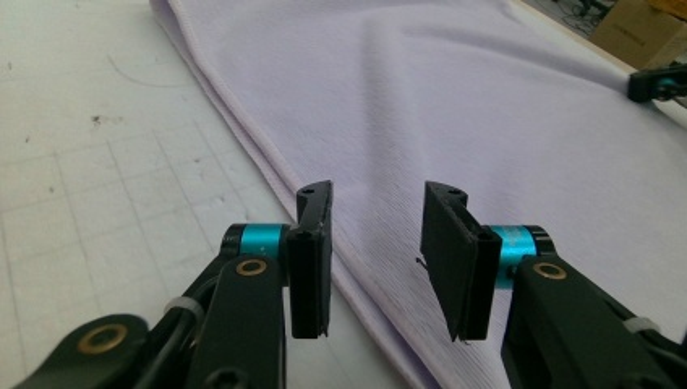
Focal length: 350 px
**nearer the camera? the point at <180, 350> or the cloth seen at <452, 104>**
The point at <180, 350> is closer.

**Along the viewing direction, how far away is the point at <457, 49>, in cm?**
It's roughly 30.7 centimeters from the lens.

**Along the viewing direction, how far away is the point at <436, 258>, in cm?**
9.5 centimeters or so.

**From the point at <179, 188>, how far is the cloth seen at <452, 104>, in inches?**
About 7.4 inches, straight-line.

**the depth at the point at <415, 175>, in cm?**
About 18.8 centimeters.

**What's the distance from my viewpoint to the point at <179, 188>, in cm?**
It's roughly 14.7 centimeters from the lens.

